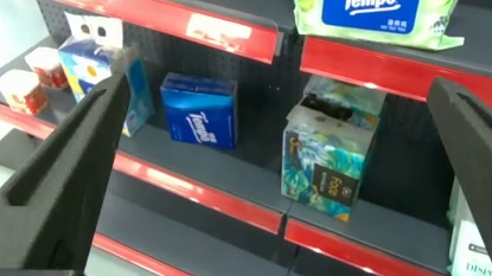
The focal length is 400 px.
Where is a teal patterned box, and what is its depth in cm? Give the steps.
Location: (327, 145)
Edge pixels: (283, 150), (361, 176)
Size in pixels = √((361 − 283)² + (176 − 150)²) = 82 px
Actual size ≈ 12.8 cm
Depth = focal length × actual size / size in pixels = 400 × 12.8 / 82 = 62.4 cm
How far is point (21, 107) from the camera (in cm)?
89.0
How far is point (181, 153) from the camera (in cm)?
81.5
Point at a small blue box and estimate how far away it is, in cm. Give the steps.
Location: (198, 97)
Edge pixels: (163, 105), (236, 115)
Size in pixels = √((236 − 163)² + (115 − 105)²) = 74 px
Actual size ≈ 14.4 cm
Depth = focal length × actual size / size in pixels = 400 × 14.4 / 74 = 77.8 cm
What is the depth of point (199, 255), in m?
1.02
